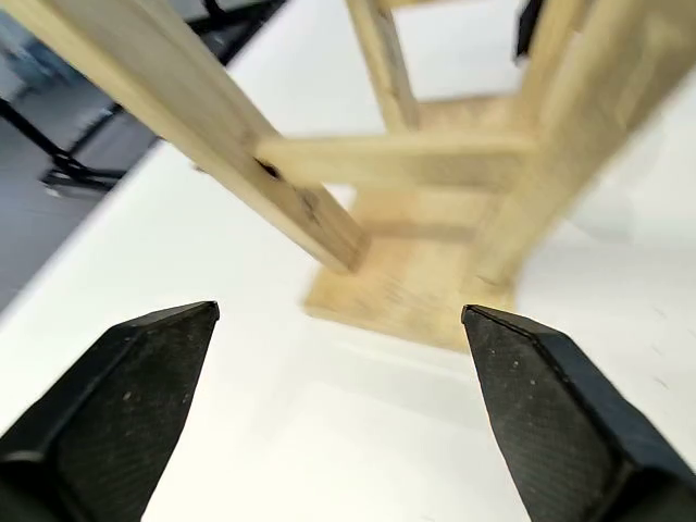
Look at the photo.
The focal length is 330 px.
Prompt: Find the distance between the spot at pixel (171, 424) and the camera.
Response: ~75 mm

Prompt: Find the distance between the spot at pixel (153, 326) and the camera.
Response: ~71 mm

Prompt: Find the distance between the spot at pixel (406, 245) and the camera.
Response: ~259 mm

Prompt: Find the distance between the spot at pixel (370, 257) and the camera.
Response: ~266 mm

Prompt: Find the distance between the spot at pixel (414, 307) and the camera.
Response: ~232 mm

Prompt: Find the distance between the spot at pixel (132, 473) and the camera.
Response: ~62 mm

